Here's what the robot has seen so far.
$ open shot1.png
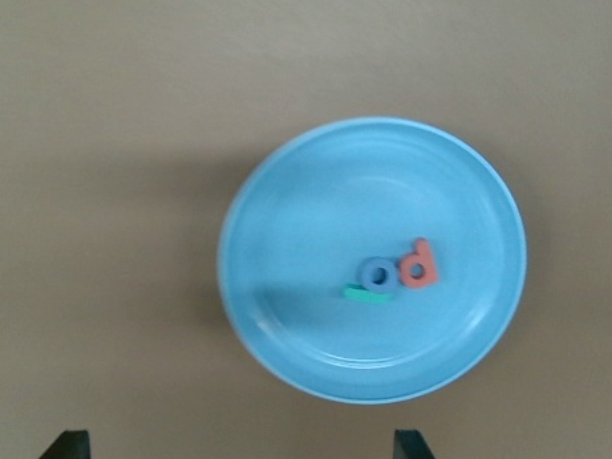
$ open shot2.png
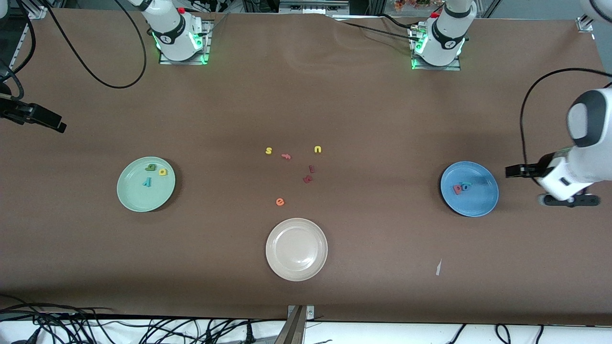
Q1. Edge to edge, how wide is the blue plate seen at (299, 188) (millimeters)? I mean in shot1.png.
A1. 201 mm

